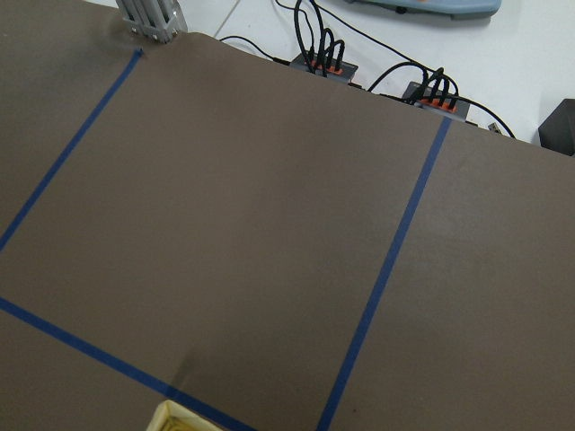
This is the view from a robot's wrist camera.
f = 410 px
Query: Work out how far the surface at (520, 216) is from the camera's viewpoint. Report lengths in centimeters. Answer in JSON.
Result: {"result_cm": 45.5}
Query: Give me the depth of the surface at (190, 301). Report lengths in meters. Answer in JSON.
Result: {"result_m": 0.433}
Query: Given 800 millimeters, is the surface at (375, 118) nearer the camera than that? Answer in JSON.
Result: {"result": true}
